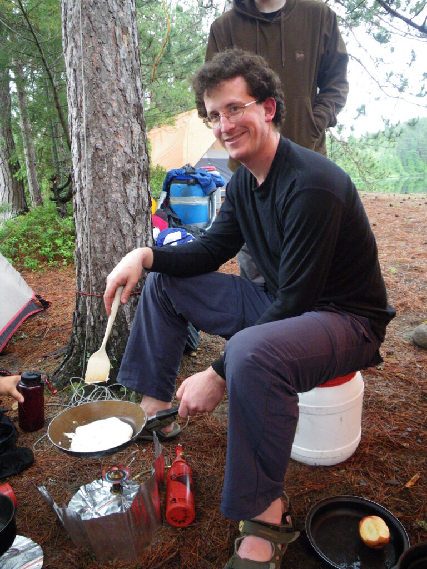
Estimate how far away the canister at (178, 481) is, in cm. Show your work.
Opposite edges: (180, 444), (180, 527)
Physical size: about 24.2 cm
Apparent size = 527 - 444 = 83 px
Focal length: about 460 px
Depth = focal length * physical size / apparent size = 460 * 24.2 / 83 = 134.1 cm
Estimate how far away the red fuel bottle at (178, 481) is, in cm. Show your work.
Opposite edges: (180, 444), (180, 527)
Physical size: about 24.2 cm
Apparent size = 527 - 444 = 83 px
Depth = focal length * physical size / apparent size = 460 * 24.2 / 83 = 134.1 cm
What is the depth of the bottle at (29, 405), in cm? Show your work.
Opposite edges: (31, 371), (32, 432)
Physical size: about 21.8 cm
Apparent size = sqrt((32 - 31)^2 + (432 - 371)^2) = 61 px
Depth = focal length * physical size / apparent size = 460 * 21.8 / 61 = 164.4 cm
